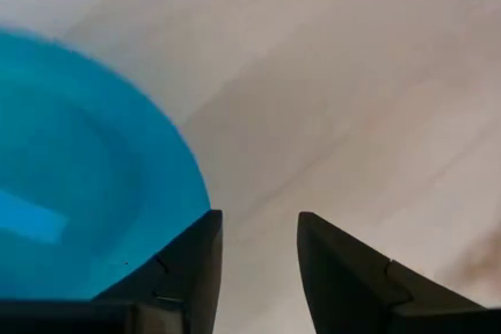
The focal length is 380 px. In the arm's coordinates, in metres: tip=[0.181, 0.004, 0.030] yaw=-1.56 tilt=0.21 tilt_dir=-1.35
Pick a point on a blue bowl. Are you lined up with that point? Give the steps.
Blue bowl: pixel (26, 179)
Going straight down, the gripper lands at: (226, 176)
Gap right in the image: about -0.076 m
Gap up in the image: about 0.004 m
Image right, in the arm's axes = (cos(yaw), sin(yaw)) = (cos(-1.56), sin(-1.56)) = (0.011, -1.000)
Image up, in the arm's axes = (-sin(yaw), cos(yaw)) = (1.000, 0.011)
Move = gap right * image right + gap up * image up = -0.076 * (0.011, -1.000) + 0.004 * (1.000, 0.011) = (0.003, 0.076) m
New position = tip + move = (0.181, 0.004) + (0.003, 0.076) = (0.184, 0.080) m
Distance to move = sqrt(0.003^2 + 0.076^2) = 0.076 m
Lined up (within 0.02 m)? 0.076 >= 0.02, so no
